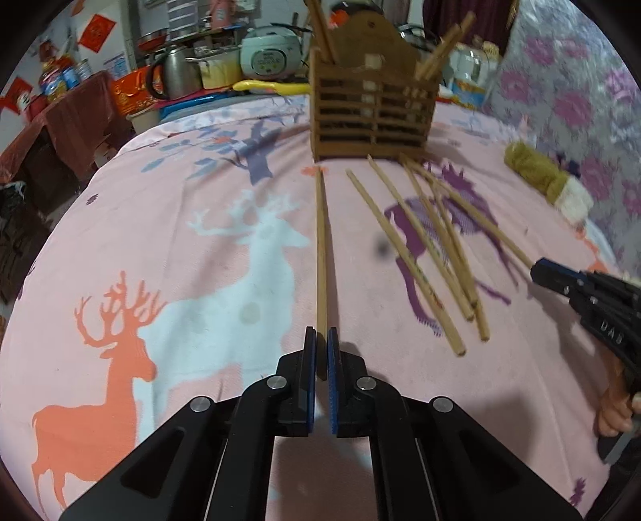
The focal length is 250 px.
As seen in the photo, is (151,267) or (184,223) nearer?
(151,267)

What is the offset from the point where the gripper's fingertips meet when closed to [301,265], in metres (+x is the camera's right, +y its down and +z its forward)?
(-0.014, -0.040, 0.039)

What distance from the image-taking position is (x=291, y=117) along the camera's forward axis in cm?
36.4

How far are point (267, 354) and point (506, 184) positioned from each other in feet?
1.256

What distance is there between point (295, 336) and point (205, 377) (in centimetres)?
5.8

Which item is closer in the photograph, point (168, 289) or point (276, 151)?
point (168, 289)

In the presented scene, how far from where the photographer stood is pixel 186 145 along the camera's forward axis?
305mm

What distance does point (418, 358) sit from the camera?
13.1 cm

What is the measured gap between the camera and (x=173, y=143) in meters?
0.320

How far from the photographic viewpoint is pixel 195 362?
0.401ft

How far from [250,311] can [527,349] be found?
0.202 metres

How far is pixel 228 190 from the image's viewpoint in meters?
0.220

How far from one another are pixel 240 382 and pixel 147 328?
0.076 meters

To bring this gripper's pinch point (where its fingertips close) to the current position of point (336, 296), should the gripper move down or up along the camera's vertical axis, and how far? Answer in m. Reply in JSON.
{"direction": "up", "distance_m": 0.020}

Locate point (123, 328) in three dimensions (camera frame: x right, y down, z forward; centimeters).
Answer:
(-14.0, 3.9, 12.8)

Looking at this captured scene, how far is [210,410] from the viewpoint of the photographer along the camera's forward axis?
0.208 ft

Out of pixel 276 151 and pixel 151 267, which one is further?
pixel 276 151

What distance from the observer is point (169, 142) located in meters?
0.328

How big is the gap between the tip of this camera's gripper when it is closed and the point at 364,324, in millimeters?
30

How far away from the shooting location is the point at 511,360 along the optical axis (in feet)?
0.416

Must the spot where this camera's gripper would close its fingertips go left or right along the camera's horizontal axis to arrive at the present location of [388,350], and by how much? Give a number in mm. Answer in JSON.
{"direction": "right", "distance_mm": 39}

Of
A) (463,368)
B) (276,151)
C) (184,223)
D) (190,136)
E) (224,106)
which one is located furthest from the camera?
(224,106)

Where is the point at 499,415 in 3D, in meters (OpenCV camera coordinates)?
(0.112, 0.090, 0.105)

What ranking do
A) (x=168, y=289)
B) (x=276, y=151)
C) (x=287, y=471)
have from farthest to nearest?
(x=276, y=151) → (x=168, y=289) → (x=287, y=471)

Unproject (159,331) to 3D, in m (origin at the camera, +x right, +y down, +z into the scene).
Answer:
(-0.105, 0.038, 0.131)

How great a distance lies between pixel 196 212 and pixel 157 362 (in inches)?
5.48
